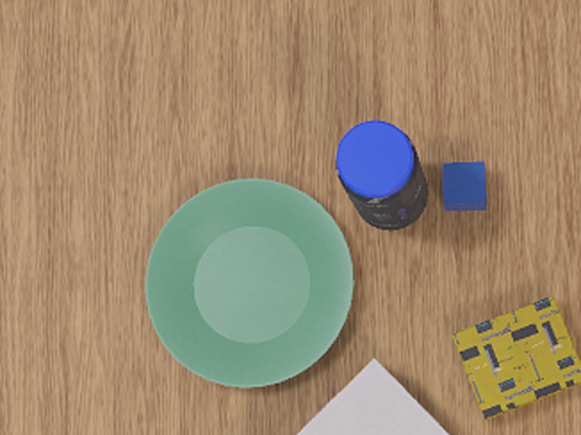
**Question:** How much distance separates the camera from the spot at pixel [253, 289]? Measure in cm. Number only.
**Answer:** 144

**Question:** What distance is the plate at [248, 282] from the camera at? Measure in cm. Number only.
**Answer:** 144

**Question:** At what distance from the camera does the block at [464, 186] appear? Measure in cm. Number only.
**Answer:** 140

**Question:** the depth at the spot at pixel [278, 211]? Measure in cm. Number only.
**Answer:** 144

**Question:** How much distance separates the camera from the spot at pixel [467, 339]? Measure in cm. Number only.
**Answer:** 139

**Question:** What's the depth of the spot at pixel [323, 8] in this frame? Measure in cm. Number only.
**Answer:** 148

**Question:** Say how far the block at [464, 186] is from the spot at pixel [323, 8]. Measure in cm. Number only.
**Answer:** 21

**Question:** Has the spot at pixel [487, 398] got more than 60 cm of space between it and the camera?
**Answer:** Yes.

